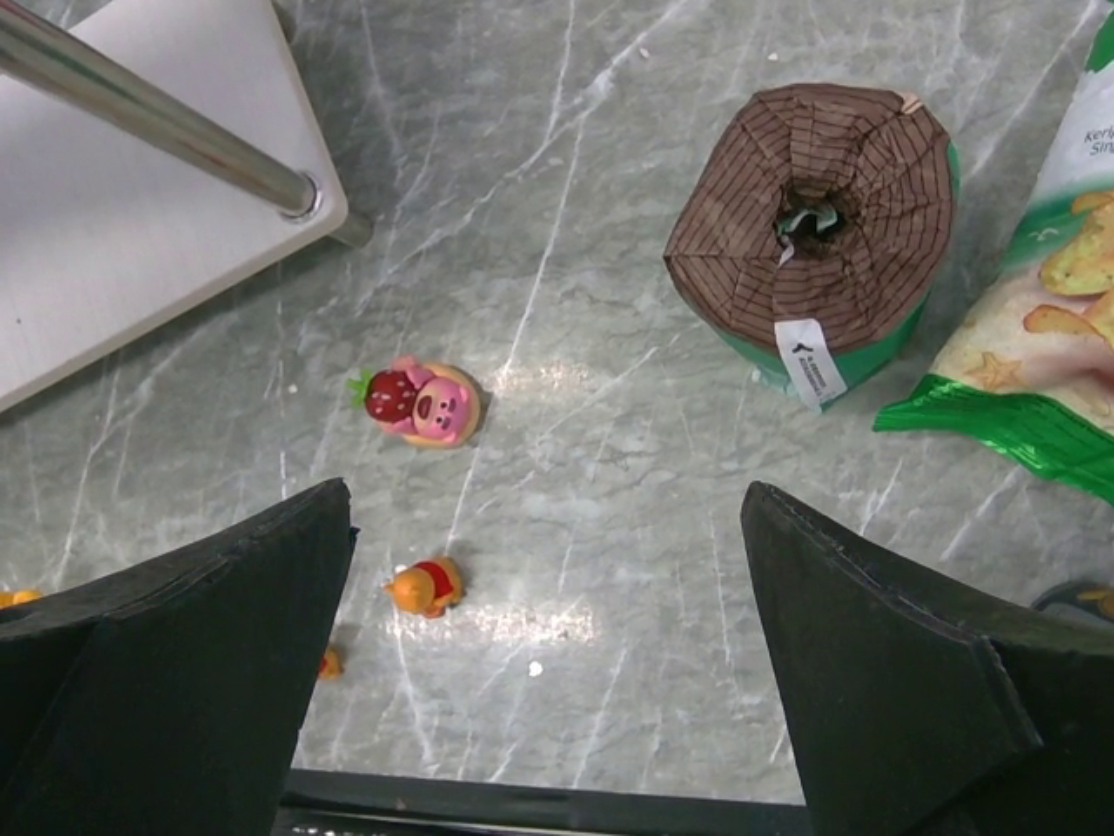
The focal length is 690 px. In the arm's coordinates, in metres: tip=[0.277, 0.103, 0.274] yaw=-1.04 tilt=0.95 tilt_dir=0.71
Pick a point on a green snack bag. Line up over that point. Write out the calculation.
Green snack bag: pixel (1019, 382)
Where the gripper would land: (674, 469)
Error right in the image ≈ 0.160 m
Error up in the image ≈ 0.041 m
Image right, in the arm's axes = (cos(yaw), sin(yaw)) = (cos(-1.04), sin(-1.04)) = (0.506, -0.862)
Image up, in the arm's axes = (-sin(yaw), cos(yaw)) = (0.862, 0.506)
Move = error right × image right + error up × image up = 0.160 × (0.506, -0.862) + 0.041 × (0.862, 0.506) = (0.116, -0.117) m
Goal = tip + move = (0.277, 0.103) + (0.116, -0.117) = (0.393, -0.014) m
Length of the move = √(0.116² + (-0.117)²) = 0.165 m
Lined up to begin with (within 0.02 m)? 0.165 ≥ 0.02, so no
